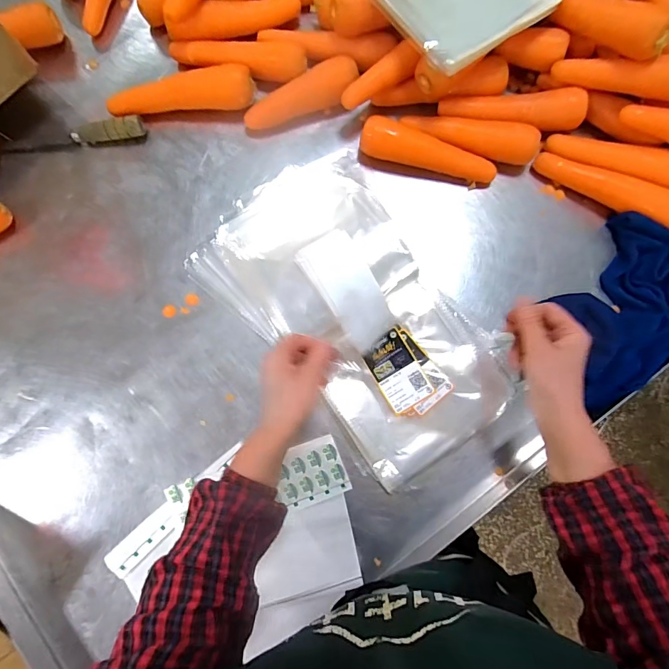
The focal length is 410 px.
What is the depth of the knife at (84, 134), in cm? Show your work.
Edges: (5, 147), (147, 129)
Actual size across the line of sight ≈ 19.8 cm
Apparent size = √((147 − 5)² + (147 − 129)²) = 143 px
Depth = focal length × actual size ÷ apparent size = 410 × 19.8 ÷ 143 = 56.8 cm
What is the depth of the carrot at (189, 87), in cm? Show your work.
Edges: (107, 100), (255, 93)
Actual size across the line of sight ≈ 20.4 cm
Apparent size = √((255 − 107)² + (100 − 93)²) = 148 px
Depth = focal length × actual size ÷ apparent size = 410 × 20.4 ÷ 148 = 56.5 cm
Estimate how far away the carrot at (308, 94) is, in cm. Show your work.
Edges: (246, 129), (356, 63)
Actual size across the line of sight ≈ 17.8 cm
Apparent size = √((356 − 246)² + (129 − 63)²) = 128 px
Depth = focal length × actual size ÷ apparent size = 410 × 17.8 ÷ 128 = 57.0 cm
